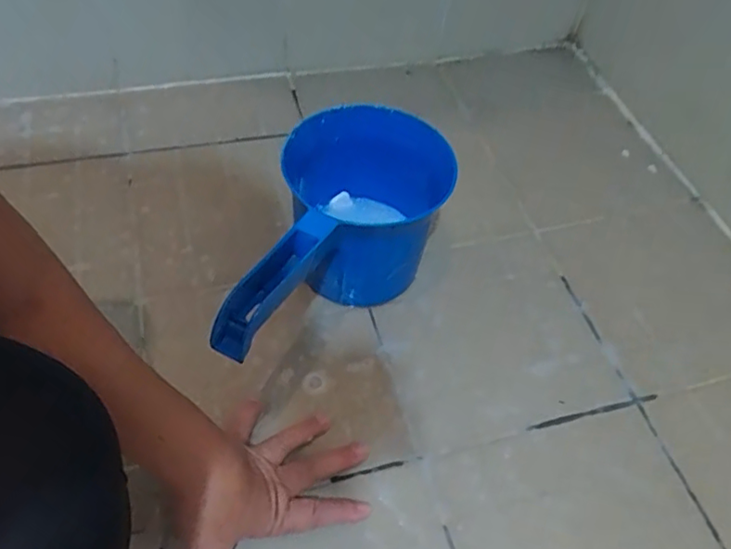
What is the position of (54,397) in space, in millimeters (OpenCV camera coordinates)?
(-112, 44, 219)

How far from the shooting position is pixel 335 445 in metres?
0.48

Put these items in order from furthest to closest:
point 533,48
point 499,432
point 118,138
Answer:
point 533,48 > point 118,138 > point 499,432

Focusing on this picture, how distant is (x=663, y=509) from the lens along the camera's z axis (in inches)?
18.67

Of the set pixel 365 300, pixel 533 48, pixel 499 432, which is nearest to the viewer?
pixel 499 432

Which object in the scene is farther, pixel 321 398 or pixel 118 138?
pixel 118 138

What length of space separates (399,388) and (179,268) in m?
0.24

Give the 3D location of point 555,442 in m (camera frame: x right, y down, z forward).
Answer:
(0.157, 0.139, 0.502)

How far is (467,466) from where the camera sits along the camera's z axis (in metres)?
0.48

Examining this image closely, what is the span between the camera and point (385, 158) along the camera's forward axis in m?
0.58

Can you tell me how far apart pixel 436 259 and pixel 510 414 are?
0.17 metres

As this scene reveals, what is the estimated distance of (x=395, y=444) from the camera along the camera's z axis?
1.589ft

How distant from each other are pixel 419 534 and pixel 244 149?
0.46 m

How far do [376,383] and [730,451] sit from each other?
0.30 meters

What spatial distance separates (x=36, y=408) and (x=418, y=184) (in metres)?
0.41

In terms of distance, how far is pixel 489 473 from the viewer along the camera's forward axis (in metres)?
0.48

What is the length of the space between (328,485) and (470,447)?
0.12 m

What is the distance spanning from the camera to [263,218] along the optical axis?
0.63 meters

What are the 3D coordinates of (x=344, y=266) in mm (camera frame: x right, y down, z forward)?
(-18, -7, 513)

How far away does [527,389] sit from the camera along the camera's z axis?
52.9 centimetres

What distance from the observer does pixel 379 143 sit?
57.4 centimetres

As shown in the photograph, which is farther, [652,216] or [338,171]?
[652,216]
